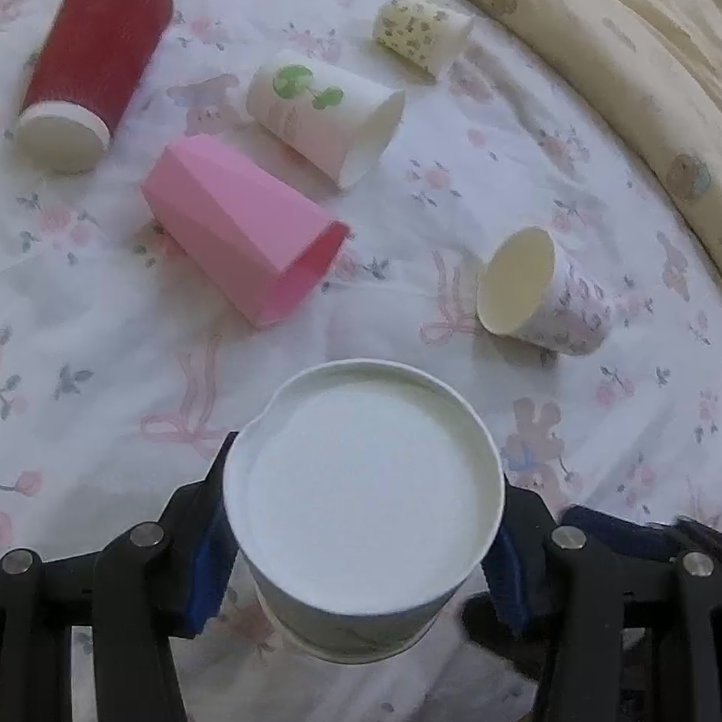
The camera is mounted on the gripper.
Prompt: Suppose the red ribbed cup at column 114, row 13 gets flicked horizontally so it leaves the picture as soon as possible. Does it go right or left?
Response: Left.

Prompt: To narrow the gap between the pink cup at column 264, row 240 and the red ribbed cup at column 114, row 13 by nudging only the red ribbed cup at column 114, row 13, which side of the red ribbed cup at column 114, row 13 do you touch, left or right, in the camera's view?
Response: Left.

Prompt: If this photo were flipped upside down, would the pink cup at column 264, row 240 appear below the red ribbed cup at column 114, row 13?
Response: No.

